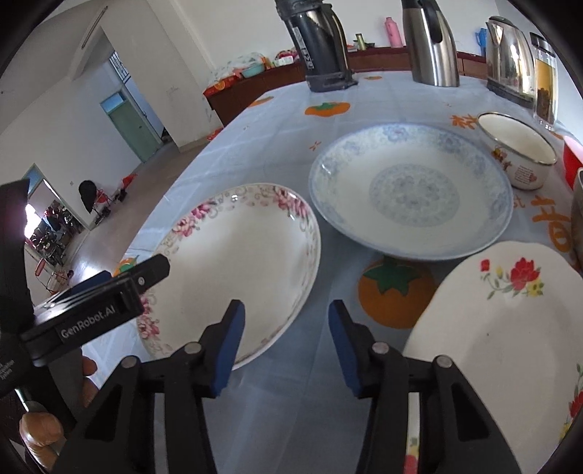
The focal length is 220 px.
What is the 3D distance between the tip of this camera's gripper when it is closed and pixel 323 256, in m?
0.057

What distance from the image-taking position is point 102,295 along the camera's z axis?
0.272 ft

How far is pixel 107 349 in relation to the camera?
19.1cm

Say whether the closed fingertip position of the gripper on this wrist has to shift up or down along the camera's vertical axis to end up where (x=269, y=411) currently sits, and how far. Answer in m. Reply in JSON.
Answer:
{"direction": "down", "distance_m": 0.064}

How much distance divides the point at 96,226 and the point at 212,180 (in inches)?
199.26

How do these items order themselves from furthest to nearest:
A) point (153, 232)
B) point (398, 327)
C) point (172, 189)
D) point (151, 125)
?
point (151, 125)
point (172, 189)
point (153, 232)
point (398, 327)

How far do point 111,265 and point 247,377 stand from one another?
2.893 meters

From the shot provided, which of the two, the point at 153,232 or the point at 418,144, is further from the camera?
the point at 153,232

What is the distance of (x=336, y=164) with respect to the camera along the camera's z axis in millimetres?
196

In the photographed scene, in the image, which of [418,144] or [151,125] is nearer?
[418,144]

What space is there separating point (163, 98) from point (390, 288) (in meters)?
4.153

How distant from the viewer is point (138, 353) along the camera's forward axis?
173mm

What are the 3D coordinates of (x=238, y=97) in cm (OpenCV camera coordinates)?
(-54.1, -174.3, 210.1)

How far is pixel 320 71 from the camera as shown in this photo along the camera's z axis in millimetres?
404

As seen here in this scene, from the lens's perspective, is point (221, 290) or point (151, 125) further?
point (151, 125)

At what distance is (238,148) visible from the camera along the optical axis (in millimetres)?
368

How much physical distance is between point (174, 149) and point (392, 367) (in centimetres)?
514.5

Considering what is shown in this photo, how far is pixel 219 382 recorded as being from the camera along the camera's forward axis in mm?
65

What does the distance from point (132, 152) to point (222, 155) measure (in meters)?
5.947

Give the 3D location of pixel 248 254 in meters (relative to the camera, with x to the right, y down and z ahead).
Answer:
(-0.032, 0.005, 0.197)

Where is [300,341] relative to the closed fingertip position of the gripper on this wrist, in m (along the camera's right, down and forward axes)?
(0.008, 0.023, 0.006)

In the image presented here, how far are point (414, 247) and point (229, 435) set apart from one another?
0.179m

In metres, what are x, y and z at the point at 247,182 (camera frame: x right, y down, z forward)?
(-0.049, -0.087, 0.276)

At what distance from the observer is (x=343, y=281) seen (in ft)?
0.493

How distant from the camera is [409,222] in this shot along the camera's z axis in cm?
15.0

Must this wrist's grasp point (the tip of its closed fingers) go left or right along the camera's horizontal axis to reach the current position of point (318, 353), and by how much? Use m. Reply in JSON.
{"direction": "right", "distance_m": 0.020}

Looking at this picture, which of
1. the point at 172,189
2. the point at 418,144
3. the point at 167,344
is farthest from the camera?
the point at 172,189
